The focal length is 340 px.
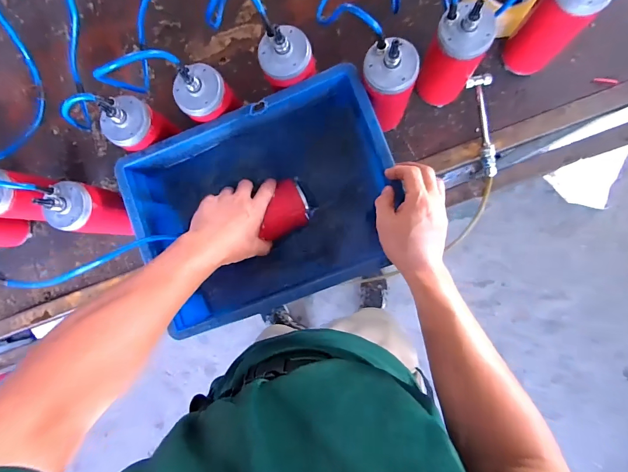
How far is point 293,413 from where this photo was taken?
0.330m

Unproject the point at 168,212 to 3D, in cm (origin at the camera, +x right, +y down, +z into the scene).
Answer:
(-25.8, -4.1, 60.4)

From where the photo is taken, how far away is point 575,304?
1262 millimetres

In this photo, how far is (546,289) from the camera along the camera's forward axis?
4.237 feet

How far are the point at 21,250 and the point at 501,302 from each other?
4.831 ft

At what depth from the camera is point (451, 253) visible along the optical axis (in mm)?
1399

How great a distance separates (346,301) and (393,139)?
89.8 centimetres

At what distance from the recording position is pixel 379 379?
40.4 cm

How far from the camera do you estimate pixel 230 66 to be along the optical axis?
66.3cm

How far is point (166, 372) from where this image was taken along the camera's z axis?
1465 mm

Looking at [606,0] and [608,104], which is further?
[608,104]

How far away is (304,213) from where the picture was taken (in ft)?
1.805

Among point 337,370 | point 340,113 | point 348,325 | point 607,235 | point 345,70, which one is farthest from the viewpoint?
point 607,235

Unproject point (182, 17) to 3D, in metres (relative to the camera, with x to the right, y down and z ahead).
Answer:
(-0.261, -0.434, 0.679)

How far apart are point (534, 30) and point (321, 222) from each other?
1.450 feet

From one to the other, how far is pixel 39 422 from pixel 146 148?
0.381m

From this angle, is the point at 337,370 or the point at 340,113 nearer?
the point at 337,370

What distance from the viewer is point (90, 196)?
0.516m

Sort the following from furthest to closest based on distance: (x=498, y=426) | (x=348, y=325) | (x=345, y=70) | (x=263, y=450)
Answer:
1. (x=348, y=325)
2. (x=345, y=70)
3. (x=498, y=426)
4. (x=263, y=450)

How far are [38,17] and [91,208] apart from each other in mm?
486

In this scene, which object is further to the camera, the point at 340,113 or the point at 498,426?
the point at 340,113

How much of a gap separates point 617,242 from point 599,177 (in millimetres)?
242

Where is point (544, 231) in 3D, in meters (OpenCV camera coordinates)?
(0.861, -0.016, 1.271)
